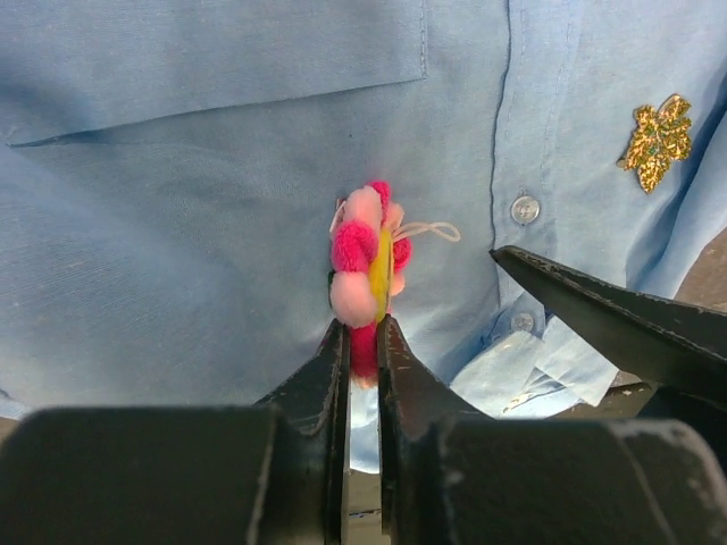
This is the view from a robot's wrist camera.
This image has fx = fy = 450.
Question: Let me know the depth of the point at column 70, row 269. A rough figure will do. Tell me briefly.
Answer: About 13 cm from the camera.

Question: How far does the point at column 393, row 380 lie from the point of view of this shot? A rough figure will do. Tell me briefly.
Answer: I'd say 9 cm.

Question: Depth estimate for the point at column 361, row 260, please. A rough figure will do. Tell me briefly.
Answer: Depth: 12 cm.

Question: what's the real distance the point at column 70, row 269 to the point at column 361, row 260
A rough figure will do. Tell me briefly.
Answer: roughly 8 cm

